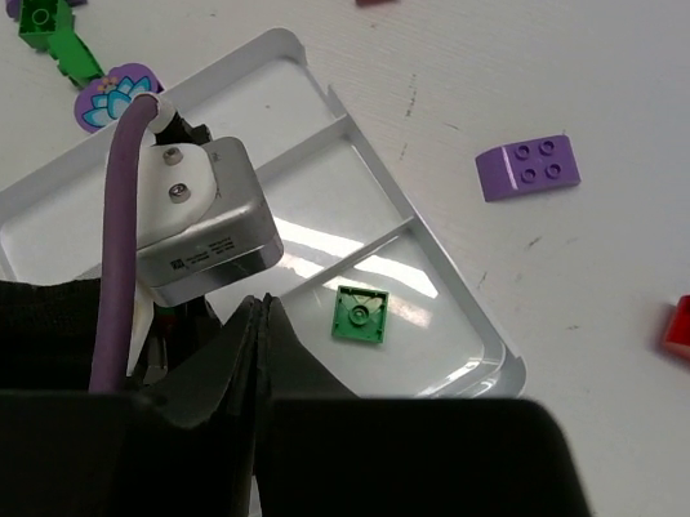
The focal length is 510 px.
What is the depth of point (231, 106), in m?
0.371
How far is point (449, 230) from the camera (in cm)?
34.3
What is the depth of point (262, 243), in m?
0.153
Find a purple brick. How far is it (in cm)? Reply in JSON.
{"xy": [529, 168], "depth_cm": 32.2}
